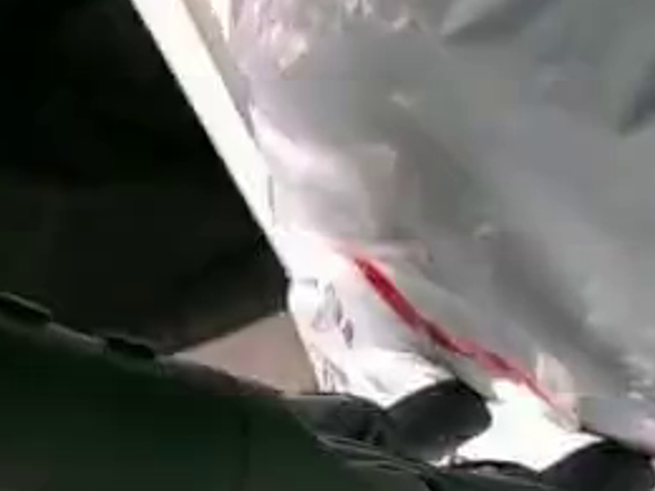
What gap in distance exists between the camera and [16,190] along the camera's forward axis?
2.289 ft

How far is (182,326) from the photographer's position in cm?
73.1

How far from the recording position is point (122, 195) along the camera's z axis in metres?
0.699

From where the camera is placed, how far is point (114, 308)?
72.3 cm

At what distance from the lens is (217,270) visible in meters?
0.716
